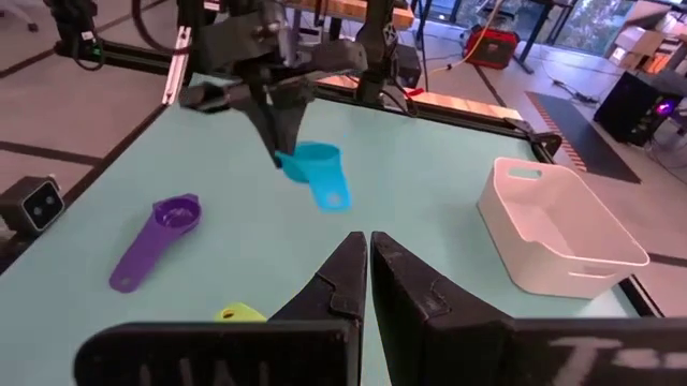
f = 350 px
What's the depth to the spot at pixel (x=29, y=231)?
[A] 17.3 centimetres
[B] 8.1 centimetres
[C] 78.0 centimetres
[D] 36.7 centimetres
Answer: D
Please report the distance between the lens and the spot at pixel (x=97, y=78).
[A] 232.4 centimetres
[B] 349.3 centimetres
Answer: A
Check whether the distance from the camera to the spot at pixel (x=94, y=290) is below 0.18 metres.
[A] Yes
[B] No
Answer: B
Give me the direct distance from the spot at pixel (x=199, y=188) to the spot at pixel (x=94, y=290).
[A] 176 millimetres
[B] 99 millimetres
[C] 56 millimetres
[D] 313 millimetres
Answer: A
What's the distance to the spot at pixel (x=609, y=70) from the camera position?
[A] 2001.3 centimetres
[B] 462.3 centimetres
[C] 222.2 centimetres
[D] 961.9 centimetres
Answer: B
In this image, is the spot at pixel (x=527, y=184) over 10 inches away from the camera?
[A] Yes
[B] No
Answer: A
